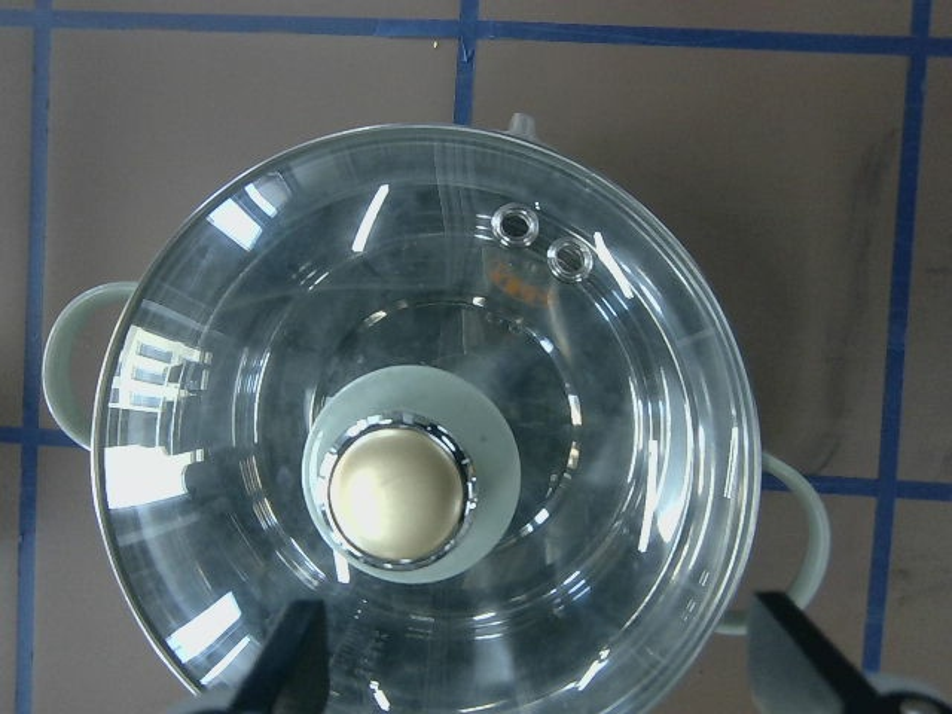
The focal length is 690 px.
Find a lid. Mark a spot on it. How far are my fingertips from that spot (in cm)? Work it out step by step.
Where the fingertips would meet: at (531, 611), depth ≈ 16.0 cm
Lid: at (563, 405), depth ≈ 33.5 cm
Forward = object depth - fingertip depth = 33.5 - 16.0 = 17.5 cm
Right of the fingertips ≈ 2.7 cm
Down from the fingertips ≈ -3.4 cm
Straight-line distance = √(forward² + right² + down²) = √(17.5² + 2.7² + (-3.4)²) = 18.0 cm
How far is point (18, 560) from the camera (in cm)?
39.9
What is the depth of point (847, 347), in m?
0.373
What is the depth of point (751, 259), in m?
0.374
